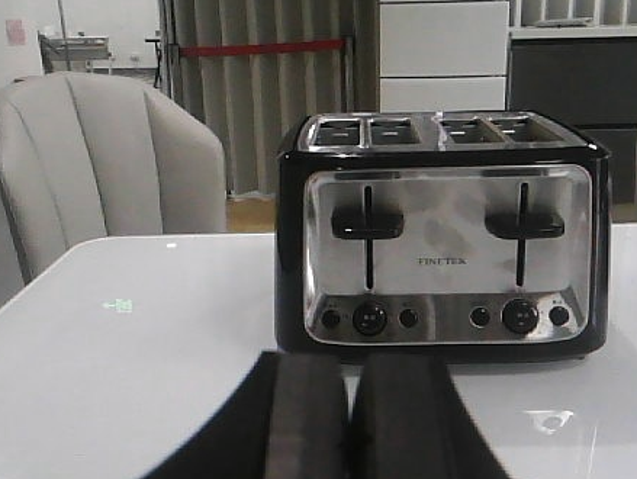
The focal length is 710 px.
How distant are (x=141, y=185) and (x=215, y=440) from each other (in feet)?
5.247

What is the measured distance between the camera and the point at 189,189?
1.635 meters

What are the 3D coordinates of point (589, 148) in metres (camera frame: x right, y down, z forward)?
(0.196, -0.066, 0.508)

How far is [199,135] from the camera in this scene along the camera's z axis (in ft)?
5.303

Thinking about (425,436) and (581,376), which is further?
(581,376)

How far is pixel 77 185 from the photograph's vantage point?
5.160 ft

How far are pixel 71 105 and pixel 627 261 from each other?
48.41 inches

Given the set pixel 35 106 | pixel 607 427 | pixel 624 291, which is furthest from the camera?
pixel 35 106

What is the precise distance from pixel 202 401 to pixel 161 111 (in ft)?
3.939

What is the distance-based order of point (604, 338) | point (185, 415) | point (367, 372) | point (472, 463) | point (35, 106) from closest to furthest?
point (472, 463)
point (367, 372)
point (185, 415)
point (604, 338)
point (35, 106)

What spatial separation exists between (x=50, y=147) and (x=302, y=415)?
5.092ft

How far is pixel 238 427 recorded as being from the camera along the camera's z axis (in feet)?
0.309

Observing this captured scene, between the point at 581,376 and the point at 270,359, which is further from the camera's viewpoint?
the point at 581,376

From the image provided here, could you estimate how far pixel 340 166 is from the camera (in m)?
0.514

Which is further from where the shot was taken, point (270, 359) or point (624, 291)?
point (624, 291)

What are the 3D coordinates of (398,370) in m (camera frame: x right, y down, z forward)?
(0.012, 0.021, 0.111)

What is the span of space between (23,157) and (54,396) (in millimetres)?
1034

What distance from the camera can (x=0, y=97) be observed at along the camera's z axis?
147.4 centimetres

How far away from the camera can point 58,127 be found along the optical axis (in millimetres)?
1547

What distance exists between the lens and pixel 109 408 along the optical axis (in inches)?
20.57

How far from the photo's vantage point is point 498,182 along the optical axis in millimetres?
508

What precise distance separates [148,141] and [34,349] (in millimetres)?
1062

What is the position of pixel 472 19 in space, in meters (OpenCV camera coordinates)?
(0.678, -0.968, 3.120)
